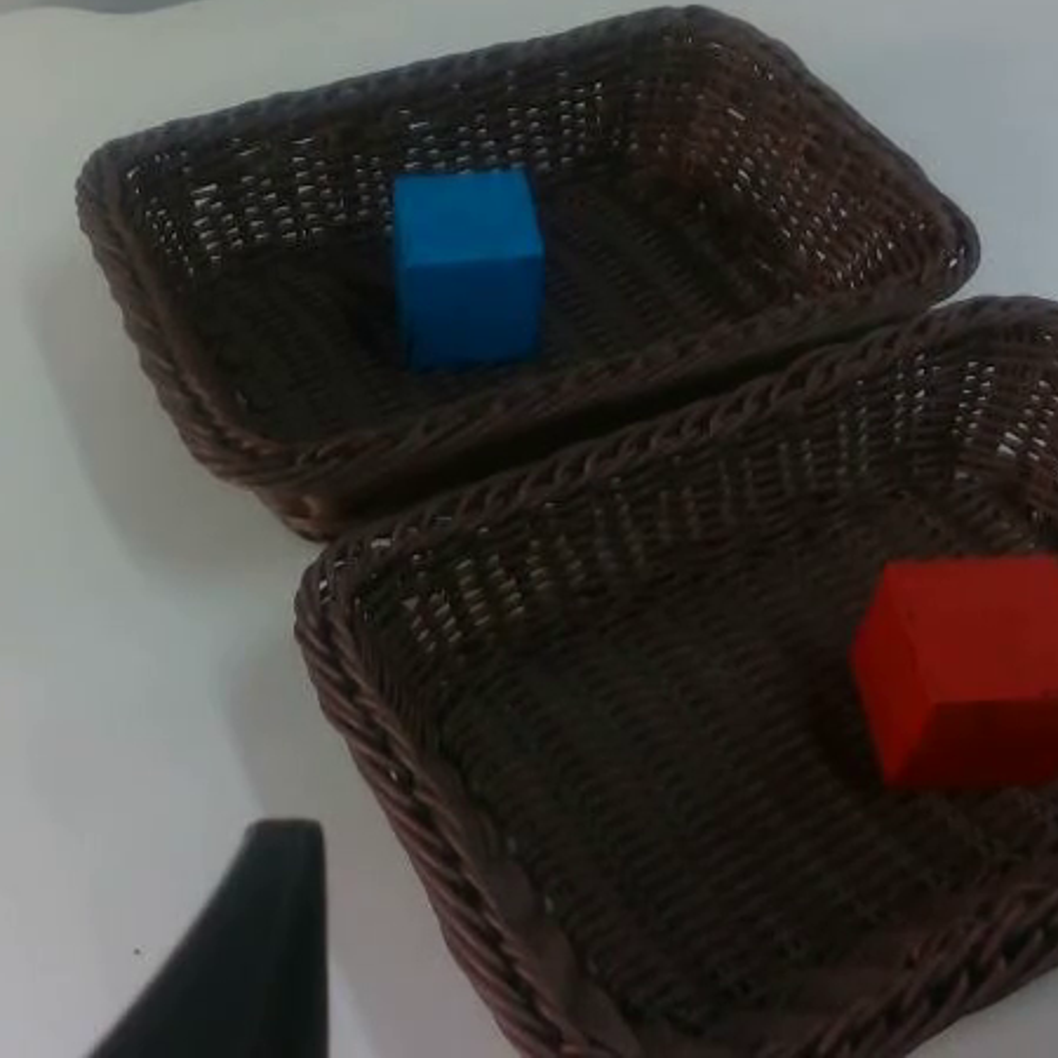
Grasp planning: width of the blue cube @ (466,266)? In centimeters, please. Around 5.3 centimeters, I'd say.
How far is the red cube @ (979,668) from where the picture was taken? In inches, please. Estimated at 15.8 inches.
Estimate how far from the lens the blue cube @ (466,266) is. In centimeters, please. Somewhere near 50.4 centimeters.
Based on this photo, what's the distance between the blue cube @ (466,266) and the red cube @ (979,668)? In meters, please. Straight line: 0.213 meters.
